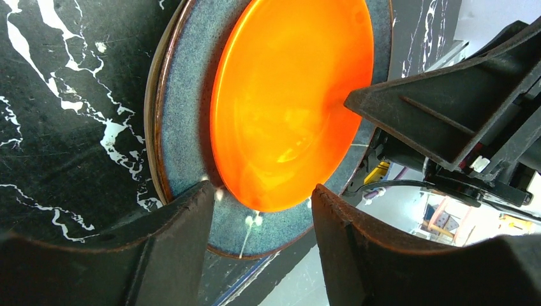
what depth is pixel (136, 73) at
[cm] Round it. Approx. 13 centimeters.
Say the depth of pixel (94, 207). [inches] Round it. Approx. 6 inches.
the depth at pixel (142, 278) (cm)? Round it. Approx. 6 centimeters.
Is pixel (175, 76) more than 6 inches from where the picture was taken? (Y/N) N.
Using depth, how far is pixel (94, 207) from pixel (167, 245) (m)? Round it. Approx. 0.08 meters.
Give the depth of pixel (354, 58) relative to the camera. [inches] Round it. Approx. 8 inches.
